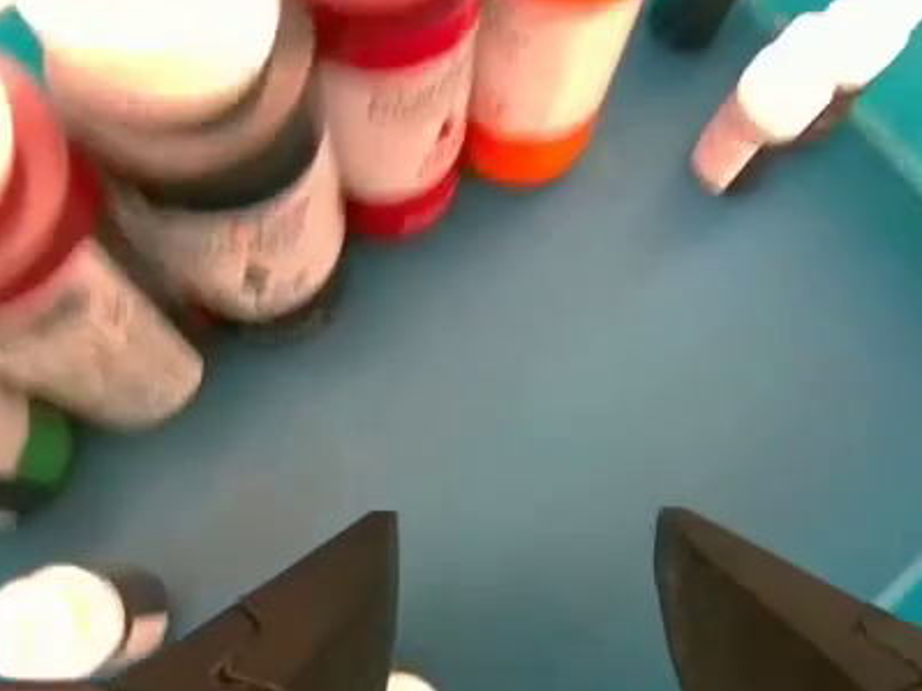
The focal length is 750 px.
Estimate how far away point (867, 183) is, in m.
0.192
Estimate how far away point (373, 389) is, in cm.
17.0
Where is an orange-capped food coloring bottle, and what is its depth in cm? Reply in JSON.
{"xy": [555, 35], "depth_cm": 13.1}
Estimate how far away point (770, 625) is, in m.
0.072
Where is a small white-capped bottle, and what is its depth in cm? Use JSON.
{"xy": [775, 105], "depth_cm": 15.7}
